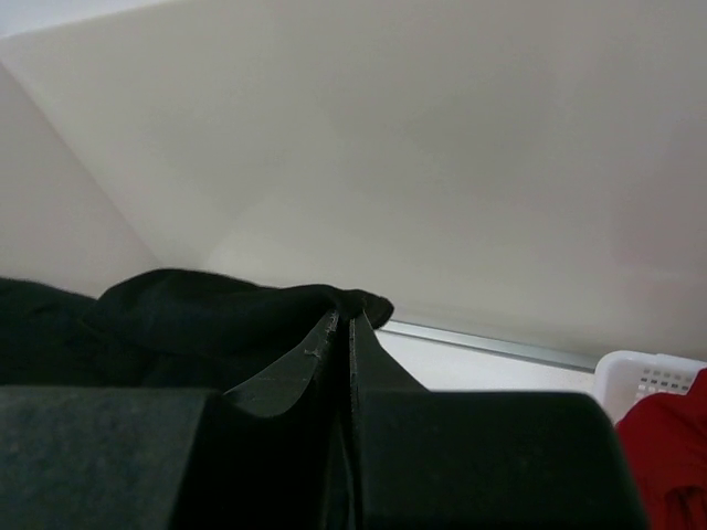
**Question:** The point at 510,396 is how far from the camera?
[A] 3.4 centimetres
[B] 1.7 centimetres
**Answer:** [A] 3.4 centimetres

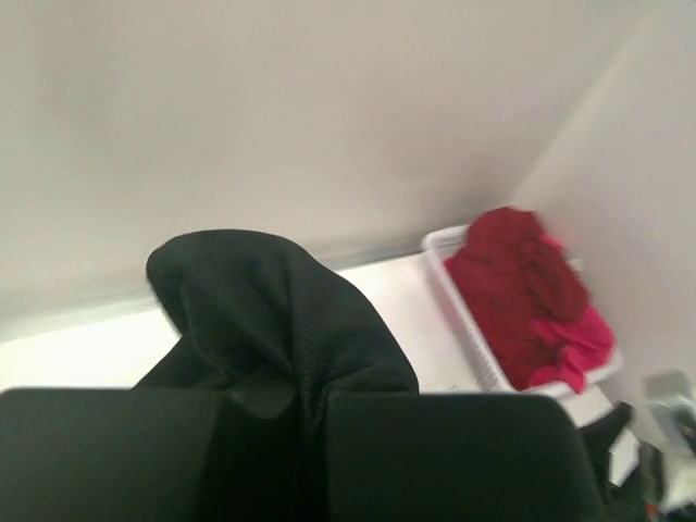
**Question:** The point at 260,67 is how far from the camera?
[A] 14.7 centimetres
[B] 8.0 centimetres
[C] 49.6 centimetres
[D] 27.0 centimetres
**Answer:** [C] 49.6 centimetres

